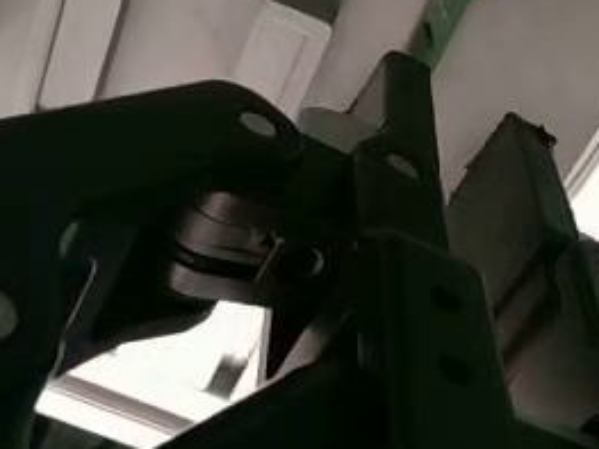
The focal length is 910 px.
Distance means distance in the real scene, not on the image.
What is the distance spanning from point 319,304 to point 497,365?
0.034 metres

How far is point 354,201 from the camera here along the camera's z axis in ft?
0.367

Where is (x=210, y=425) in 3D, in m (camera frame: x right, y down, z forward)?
(-0.007, 0.017, 0.079)

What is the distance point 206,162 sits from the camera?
106 mm

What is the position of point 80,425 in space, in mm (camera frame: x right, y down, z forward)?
(-73, 67, 317)

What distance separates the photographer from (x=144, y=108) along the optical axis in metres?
0.109

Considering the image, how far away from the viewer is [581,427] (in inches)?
3.97

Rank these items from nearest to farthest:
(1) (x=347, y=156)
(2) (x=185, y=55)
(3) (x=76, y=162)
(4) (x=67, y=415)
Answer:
(3) (x=76, y=162), (1) (x=347, y=156), (2) (x=185, y=55), (4) (x=67, y=415)

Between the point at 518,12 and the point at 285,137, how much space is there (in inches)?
4.33

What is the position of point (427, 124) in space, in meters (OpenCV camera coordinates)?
(0.020, -0.015, 0.138)

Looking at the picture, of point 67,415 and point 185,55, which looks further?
point 67,415

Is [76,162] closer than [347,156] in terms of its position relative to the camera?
Yes

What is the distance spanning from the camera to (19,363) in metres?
0.073

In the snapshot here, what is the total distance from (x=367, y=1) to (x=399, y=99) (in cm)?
7.7

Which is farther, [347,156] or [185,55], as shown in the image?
[185,55]

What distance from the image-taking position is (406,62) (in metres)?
0.154

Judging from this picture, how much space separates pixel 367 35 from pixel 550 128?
0.173ft

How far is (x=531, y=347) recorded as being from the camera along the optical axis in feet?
0.396

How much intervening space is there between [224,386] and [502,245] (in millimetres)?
183

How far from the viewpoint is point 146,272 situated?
109 millimetres

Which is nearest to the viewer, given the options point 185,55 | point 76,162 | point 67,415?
point 76,162

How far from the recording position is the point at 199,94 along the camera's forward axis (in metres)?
0.117
